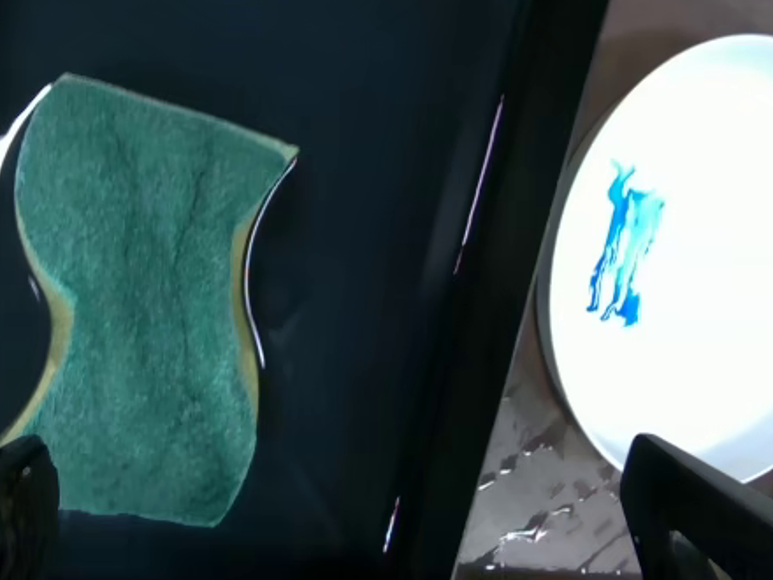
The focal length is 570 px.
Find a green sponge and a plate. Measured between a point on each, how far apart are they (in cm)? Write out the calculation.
Green sponge: pixel (146, 178), depth ≈ 14.5 cm
Plate: pixel (712, 297), depth ≈ 25.2 cm
Gap in the image plane ≈ 21.8 cm
Depth gap = 25.2 - 14.5 = 10.7 cm
Total distance = √(gap in the image plane² + depth gap²) = √(21.8² + 10.7²) = 24.3 cm
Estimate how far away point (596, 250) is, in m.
0.23
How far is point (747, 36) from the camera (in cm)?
22.2
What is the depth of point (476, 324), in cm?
19.0
